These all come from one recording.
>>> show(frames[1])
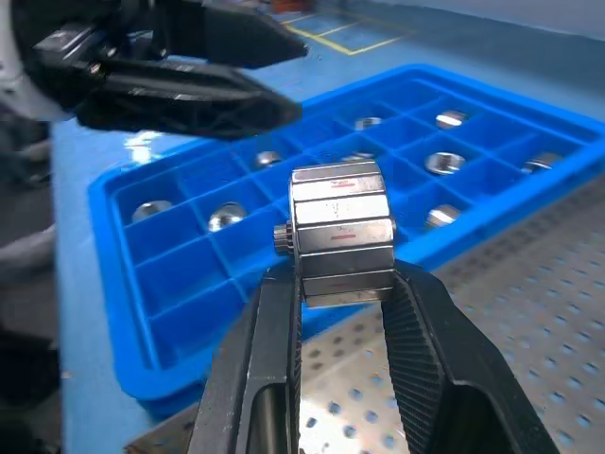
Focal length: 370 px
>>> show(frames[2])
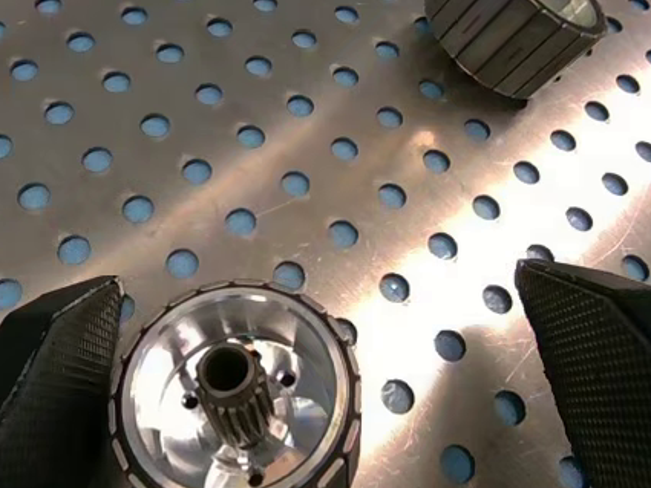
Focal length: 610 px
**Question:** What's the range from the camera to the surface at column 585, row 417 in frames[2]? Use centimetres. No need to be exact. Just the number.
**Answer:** 9

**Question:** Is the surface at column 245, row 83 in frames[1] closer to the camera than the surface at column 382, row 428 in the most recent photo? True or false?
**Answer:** False

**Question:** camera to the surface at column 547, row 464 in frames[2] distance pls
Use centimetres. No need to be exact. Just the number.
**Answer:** 11

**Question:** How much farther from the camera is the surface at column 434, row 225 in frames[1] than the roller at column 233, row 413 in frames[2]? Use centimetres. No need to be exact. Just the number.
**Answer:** 20

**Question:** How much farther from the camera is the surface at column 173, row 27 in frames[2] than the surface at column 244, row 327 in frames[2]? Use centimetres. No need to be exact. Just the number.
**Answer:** 5

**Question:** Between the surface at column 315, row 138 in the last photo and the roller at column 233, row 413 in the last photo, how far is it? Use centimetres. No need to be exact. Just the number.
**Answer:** 8

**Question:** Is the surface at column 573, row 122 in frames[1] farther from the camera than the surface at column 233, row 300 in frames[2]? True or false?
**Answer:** True

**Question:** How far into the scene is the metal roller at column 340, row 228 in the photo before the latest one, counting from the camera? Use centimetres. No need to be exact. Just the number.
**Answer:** 9

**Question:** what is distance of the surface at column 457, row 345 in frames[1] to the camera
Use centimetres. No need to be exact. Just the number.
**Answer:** 6

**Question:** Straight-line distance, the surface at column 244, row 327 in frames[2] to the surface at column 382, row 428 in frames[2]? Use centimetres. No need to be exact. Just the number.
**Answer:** 3

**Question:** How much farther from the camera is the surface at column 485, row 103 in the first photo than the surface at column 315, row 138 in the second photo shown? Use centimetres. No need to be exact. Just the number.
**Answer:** 21

